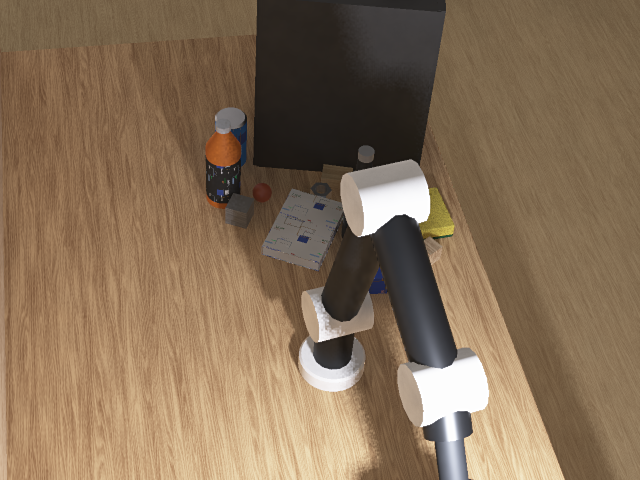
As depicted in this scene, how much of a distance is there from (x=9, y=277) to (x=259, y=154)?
57.2 centimetres

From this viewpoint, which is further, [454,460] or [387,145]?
[387,145]

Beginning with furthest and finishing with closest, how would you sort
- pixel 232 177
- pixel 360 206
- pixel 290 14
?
pixel 232 177
pixel 290 14
pixel 360 206

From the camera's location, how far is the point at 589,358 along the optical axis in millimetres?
3055

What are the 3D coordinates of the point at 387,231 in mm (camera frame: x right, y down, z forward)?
(94, -12, 1610)

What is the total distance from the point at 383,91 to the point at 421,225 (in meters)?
0.277

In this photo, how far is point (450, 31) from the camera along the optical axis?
3.985m

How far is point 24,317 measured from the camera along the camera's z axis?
7.027 ft

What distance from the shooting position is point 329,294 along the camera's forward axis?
1.894 metres

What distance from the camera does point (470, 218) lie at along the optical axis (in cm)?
337.9

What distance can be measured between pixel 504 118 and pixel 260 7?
1.686m

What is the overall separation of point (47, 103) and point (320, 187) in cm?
64.6

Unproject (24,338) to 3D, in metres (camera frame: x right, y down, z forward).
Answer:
(-0.538, 0.179, 2.109)

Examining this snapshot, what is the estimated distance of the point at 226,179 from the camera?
230.2cm

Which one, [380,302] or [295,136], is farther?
[295,136]

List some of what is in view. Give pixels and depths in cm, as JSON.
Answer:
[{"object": "bottle", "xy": [222, 165], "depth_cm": 227.3}, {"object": "nut", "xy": [321, 188], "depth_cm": 240.4}]

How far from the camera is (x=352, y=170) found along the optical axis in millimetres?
2429

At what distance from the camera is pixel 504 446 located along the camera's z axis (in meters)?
2.014
